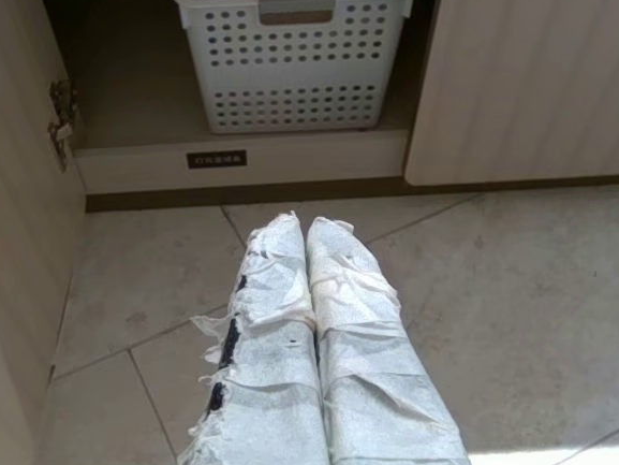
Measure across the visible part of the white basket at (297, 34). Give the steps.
Actual size: about 24.2 cm
Edge pixels: (192, 55), (410, 12)
Size in pixels = sqrt((410 - 192)^2 + (55 - 12)^2) = 222 px
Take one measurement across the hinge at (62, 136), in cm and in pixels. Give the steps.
Actual size: about 10.7 cm
Edge pixels: (61, 171), (64, 80)
Size in pixels = sqrt((64 - 61)^2 + (171 - 80)^2) = 91 px
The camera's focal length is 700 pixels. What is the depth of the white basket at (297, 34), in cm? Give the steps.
Distance from the camera = focal length * actual size / size in pixels = 700 * 24.2 / 222 = 76.3 cm
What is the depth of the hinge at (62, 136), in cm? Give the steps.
Distance from the camera = focal length * actual size / size in pixels = 700 * 10.7 / 91 = 82.3 cm
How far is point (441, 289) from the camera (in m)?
0.85
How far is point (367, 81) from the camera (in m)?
0.82
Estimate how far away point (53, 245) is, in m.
0.77
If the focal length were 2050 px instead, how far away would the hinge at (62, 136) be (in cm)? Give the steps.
Distance from the camera = focal length * actual size / size in pixels = 2050 * 10.7 / 91 = 241.0 cm
